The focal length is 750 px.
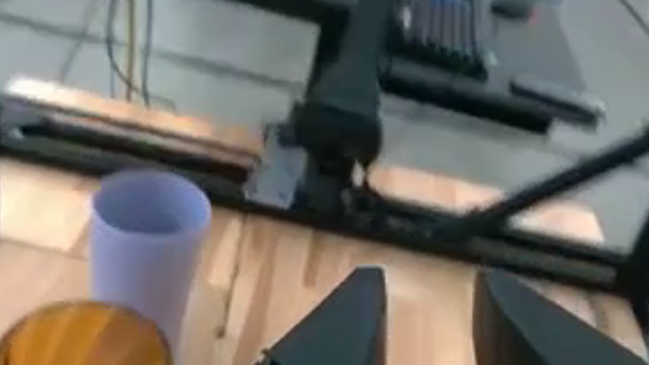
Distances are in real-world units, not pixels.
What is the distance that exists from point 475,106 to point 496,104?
0.100 feet

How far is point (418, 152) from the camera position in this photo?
8.620 feet

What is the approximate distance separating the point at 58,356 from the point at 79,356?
0.48 inches

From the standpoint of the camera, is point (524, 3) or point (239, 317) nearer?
point (239, 317)

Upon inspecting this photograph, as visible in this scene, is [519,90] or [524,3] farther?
[524,3]

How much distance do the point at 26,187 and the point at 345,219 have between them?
330 millimetres

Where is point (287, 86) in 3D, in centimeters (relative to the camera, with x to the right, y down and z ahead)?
(-14.8, -40.3, 310.7)

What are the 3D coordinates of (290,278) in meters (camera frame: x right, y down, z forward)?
(-0.033, 0.094, 0.736)

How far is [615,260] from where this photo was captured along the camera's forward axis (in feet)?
2.777

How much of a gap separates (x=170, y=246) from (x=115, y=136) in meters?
0.411

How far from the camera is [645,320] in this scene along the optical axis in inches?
31.11

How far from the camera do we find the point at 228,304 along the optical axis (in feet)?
2.254

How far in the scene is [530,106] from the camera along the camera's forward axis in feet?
3.571

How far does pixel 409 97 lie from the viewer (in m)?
1.106

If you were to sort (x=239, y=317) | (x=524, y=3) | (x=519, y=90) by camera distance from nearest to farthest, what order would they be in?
(x=239, y=317), (x=519, y=90), (x=524, y=3)

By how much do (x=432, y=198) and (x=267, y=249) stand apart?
25.1cm

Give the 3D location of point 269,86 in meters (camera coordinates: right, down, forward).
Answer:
(-0.221, -0.398, 3.071)

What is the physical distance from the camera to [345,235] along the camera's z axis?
815mm

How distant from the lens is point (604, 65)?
12.412 feet

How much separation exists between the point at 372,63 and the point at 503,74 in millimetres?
456

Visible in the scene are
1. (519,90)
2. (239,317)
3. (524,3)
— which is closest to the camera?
(239,317)

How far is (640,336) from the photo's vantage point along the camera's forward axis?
2.527ft
